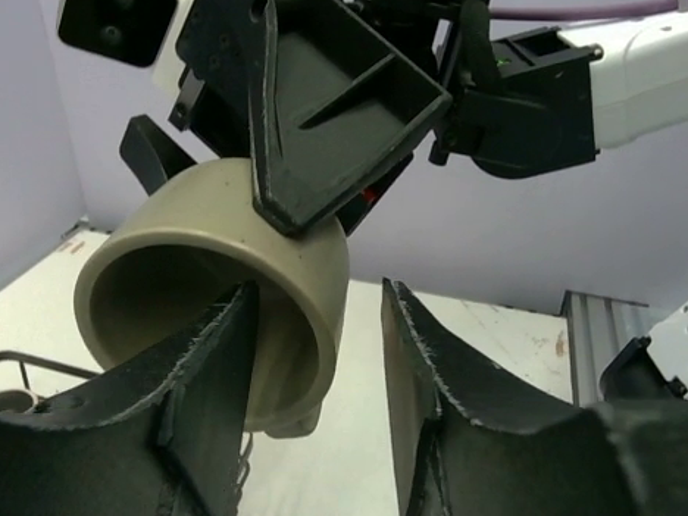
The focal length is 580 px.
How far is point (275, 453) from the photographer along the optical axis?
1.757 ft

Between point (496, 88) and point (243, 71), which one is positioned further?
point (496, 88)

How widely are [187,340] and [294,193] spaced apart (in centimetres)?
4.6

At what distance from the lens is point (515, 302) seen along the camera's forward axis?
77.6 centimetres

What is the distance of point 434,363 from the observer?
8.9cm

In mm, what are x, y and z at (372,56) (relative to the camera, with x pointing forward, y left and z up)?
(179, -9, 64)

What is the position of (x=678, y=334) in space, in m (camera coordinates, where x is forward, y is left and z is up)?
(0.410, -0.241, -0.055)

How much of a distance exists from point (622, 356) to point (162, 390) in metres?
0.44

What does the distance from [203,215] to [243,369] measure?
3.5cm

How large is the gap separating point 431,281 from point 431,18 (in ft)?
1.84

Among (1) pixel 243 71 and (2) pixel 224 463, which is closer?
(2) pixel 224 463

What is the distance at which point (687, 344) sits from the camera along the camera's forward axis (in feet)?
1.31

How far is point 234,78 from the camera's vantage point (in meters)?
0.21

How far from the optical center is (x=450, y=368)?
3.43 inches

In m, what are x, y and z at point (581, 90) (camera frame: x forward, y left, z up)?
(0.270, -0.114, 0.080)

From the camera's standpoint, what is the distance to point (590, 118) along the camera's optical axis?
0.28 meters

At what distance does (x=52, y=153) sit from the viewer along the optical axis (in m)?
0.82

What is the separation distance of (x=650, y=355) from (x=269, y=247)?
396 millimetres

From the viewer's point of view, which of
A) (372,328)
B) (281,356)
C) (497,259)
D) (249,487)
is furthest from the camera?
(497,259)

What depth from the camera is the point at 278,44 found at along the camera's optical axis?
17.5cm

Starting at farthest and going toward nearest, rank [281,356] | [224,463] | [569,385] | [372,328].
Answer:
[372,328] → [569,385] → [281,356] → [224,463]

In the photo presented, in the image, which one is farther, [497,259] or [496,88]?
[497,259]

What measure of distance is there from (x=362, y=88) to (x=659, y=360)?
0.36 m
